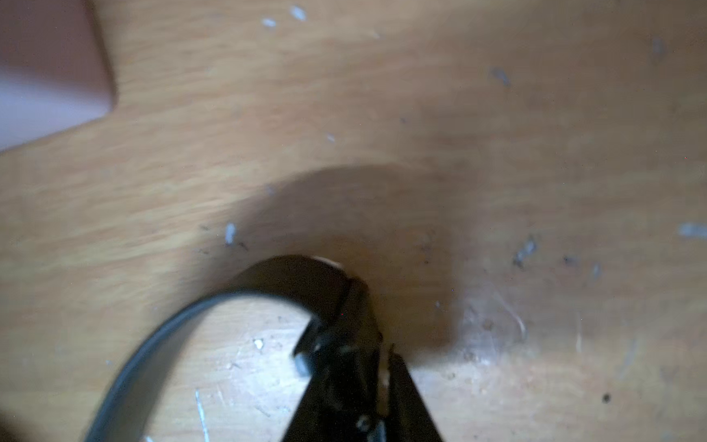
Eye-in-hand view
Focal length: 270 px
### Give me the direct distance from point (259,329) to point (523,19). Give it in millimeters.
Around 139 millimeters.

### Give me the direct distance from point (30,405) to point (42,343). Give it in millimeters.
Around 37 millimeters.

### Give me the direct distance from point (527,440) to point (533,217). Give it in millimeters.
Around 81 millimeters.

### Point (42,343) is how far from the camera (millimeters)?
Around 131 millimeters.

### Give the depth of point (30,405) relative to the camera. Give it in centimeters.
Around 13.9 centimeters.

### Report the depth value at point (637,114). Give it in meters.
Around 0.085 meters.

